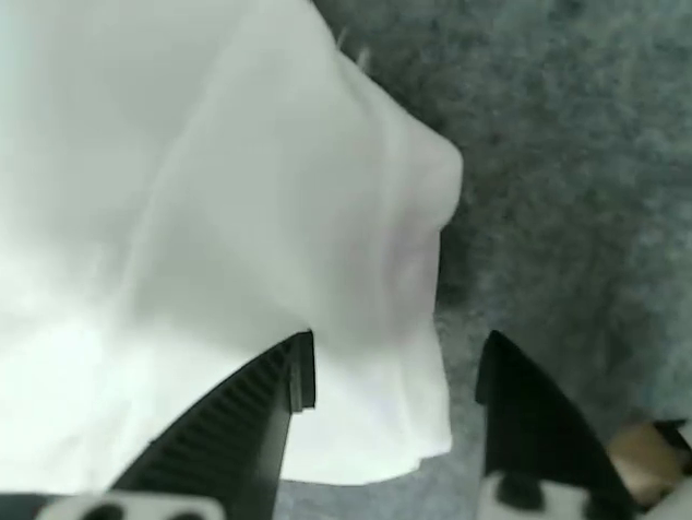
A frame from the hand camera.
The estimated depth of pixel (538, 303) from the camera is 14 centimeters.
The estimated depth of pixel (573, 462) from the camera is 10 centimeters.
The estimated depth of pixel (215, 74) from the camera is 13 centimeters.
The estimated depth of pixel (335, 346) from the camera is 15 centimeters.
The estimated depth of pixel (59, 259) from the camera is 14 centimeters.
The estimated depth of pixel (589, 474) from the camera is 9 centimeters.
